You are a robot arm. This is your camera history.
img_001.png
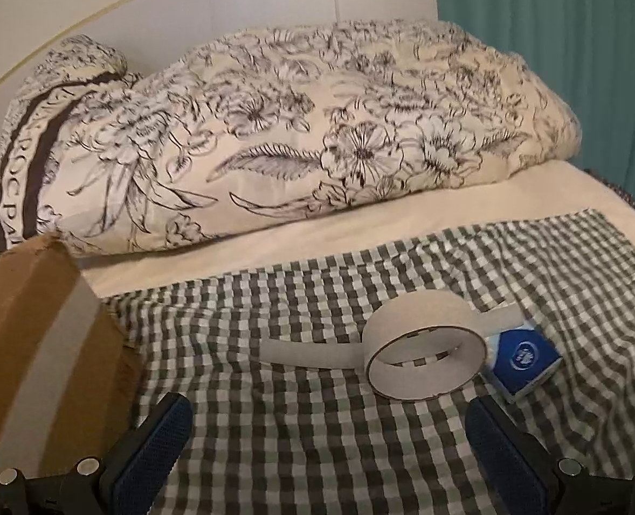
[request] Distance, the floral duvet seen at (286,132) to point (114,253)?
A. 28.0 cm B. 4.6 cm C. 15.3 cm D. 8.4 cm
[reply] A
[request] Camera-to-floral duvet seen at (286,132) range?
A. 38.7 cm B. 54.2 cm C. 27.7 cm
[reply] A
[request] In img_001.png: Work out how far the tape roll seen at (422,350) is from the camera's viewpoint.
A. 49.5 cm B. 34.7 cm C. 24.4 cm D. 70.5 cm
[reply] C
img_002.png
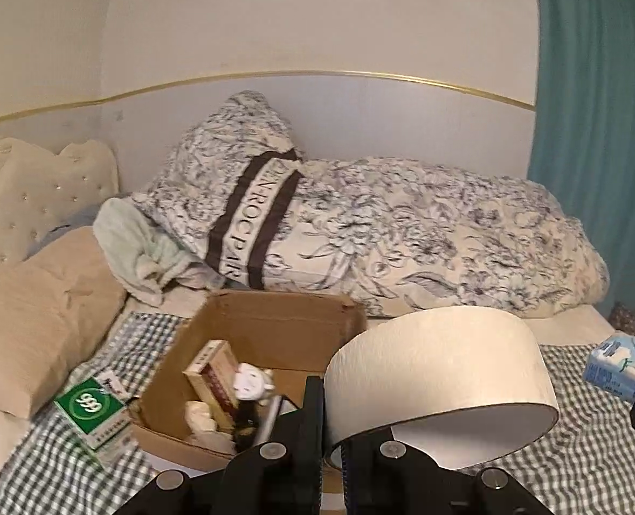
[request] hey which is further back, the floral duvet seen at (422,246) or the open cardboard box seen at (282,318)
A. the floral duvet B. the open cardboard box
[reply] A
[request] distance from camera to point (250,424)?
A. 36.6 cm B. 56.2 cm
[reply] A
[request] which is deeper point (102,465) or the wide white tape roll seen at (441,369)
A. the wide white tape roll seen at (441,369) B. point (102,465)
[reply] B
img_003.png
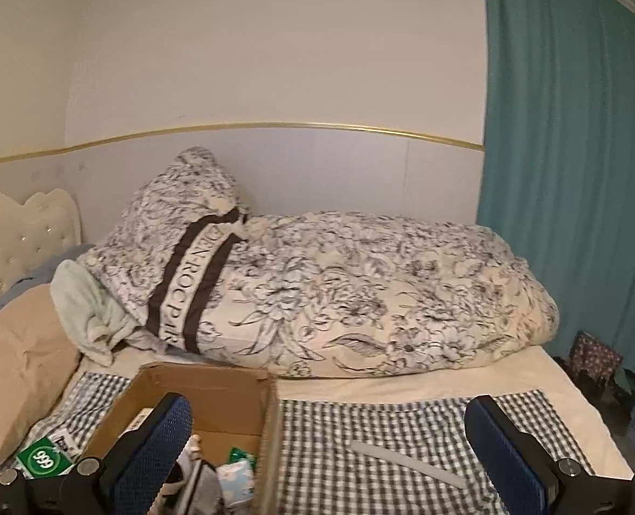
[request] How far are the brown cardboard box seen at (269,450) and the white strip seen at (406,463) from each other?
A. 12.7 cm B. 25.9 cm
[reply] B
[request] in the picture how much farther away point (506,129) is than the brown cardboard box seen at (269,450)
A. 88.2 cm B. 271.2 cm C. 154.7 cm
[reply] A
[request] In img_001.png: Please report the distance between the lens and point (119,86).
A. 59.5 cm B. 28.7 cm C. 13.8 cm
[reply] A
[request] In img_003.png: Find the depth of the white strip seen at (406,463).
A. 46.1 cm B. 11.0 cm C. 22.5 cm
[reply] A
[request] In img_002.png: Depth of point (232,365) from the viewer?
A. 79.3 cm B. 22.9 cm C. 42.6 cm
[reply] C
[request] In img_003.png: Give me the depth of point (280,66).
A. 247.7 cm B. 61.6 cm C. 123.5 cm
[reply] C
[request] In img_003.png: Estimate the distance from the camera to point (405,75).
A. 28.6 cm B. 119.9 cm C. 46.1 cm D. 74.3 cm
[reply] B
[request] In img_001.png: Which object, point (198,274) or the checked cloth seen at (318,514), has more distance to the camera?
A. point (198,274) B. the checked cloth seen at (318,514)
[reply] A
